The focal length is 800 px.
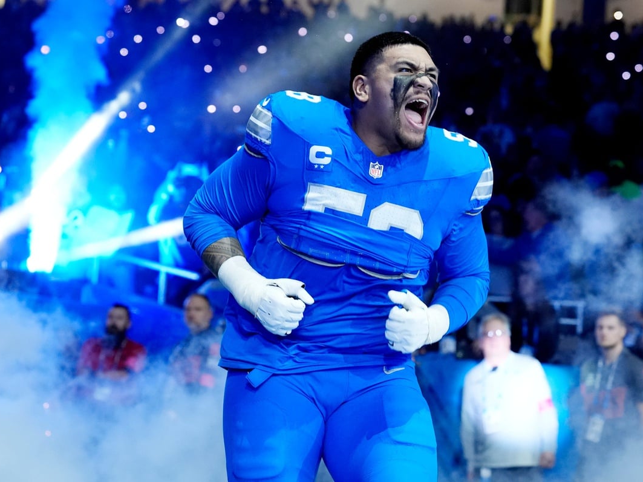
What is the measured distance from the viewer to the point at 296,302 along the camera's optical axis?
187 cm

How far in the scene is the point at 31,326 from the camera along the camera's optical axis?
18.1 feet

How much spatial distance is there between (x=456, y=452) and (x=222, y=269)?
2912 millimetres

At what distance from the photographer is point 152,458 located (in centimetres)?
448

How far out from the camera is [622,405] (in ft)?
15.2

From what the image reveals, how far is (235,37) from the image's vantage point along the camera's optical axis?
23.3 ft

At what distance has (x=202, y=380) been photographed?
4.97 m

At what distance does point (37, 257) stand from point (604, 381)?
4.64 metres

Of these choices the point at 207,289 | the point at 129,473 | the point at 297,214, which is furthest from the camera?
the point at 207,289

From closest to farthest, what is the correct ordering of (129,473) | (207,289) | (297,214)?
(297,214) < (129,473) < (207,289)

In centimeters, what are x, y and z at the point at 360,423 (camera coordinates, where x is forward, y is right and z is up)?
(188, 9, -43)

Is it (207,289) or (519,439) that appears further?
(207,289)

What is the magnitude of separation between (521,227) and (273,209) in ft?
12.9

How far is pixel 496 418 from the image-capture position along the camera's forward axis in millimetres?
4509

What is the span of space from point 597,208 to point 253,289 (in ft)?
14.5

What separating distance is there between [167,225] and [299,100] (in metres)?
4.83

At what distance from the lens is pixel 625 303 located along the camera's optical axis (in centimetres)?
527

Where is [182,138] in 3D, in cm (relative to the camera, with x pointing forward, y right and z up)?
(686, -120, 88)

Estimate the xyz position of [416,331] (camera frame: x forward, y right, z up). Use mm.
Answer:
(1901, 225, -214)

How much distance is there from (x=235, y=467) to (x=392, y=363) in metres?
0.47

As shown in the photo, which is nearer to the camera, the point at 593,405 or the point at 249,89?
the point at 593,405

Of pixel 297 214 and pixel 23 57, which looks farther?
pixel 23 57

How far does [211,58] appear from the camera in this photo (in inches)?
278
